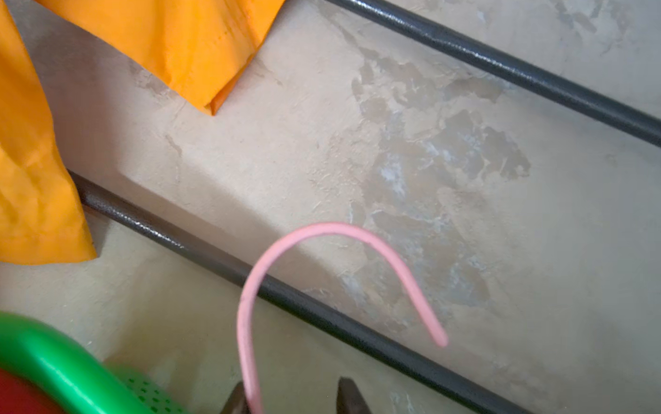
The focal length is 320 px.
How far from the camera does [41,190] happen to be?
15.3 centimetres

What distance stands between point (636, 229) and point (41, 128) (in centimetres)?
35.2

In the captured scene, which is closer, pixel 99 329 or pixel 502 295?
pixel 99 329

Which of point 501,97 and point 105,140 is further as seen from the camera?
point 501,97

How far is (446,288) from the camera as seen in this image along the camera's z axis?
0.203m

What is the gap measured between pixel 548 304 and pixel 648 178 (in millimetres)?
107

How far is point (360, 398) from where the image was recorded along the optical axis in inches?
3.33

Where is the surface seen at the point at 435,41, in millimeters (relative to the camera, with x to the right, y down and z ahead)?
(70, -104, 232)

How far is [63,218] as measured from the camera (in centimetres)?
16.4

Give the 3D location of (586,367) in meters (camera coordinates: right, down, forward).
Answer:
(0.150, 0.089, 0.203)

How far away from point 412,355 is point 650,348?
149mm

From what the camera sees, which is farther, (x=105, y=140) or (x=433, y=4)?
(x=433, y=4)

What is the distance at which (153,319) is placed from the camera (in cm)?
17.7

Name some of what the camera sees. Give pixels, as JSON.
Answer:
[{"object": "pink hanger", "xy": [245, 310]}]

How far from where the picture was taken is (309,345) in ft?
0.609

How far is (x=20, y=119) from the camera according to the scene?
0.456ft

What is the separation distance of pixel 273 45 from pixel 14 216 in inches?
7.23

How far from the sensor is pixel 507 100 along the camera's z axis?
0.770 feet
